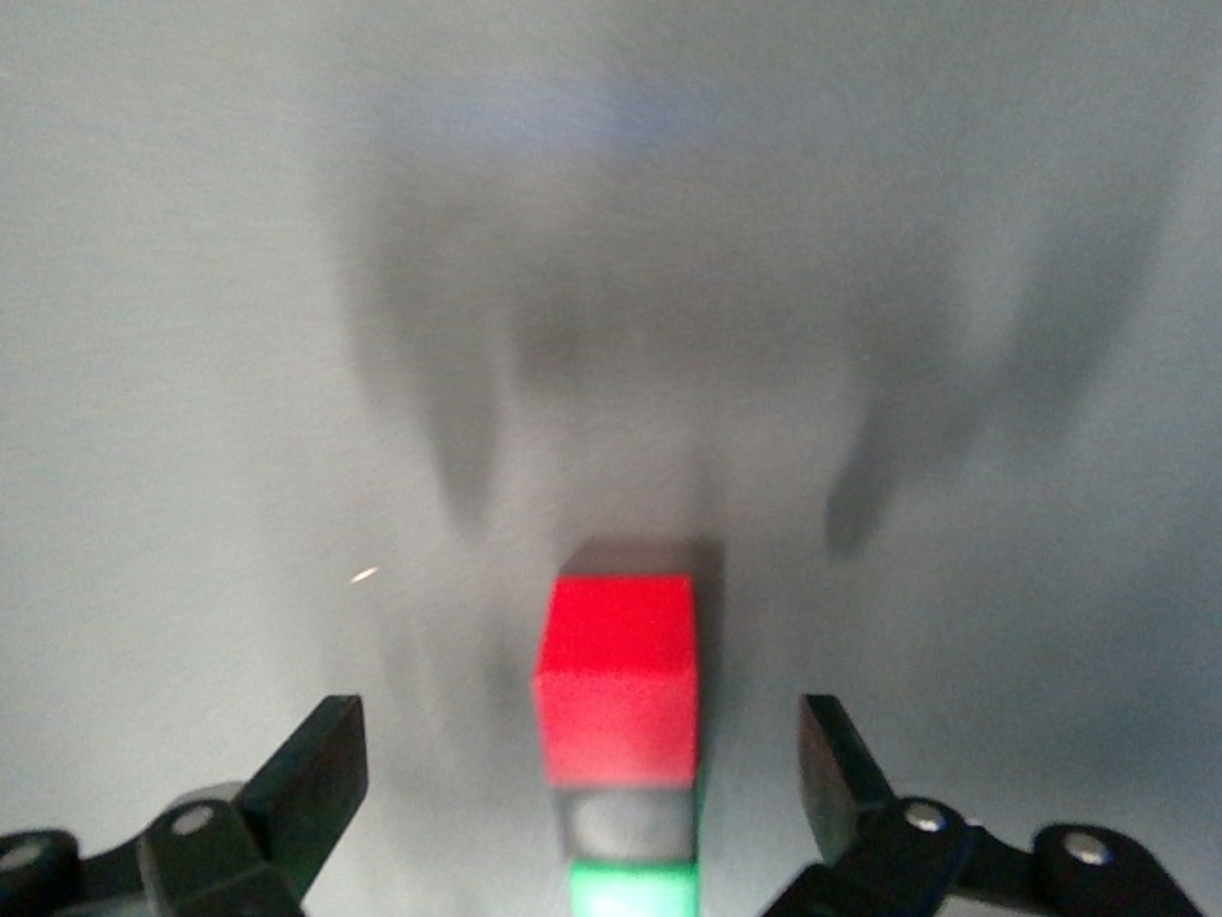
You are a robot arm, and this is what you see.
<question>Compare the depth of the green cube at (608, 889) and the red cube at (617, 682); which is closer to the camera?
Options: the red cube | the green cube</question>
<answer>the red cube</answer>
